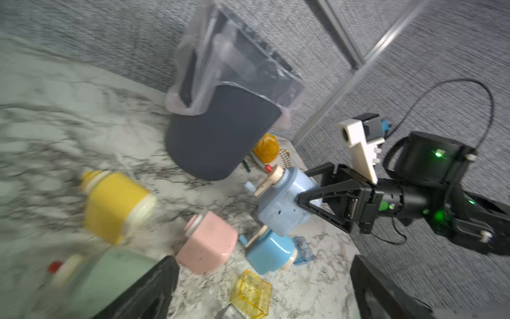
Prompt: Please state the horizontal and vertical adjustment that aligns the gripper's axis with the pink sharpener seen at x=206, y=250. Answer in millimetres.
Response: 75 mm to the left / 123 mm down.

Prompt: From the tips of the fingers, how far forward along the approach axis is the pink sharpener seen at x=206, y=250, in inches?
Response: 4.1 in.

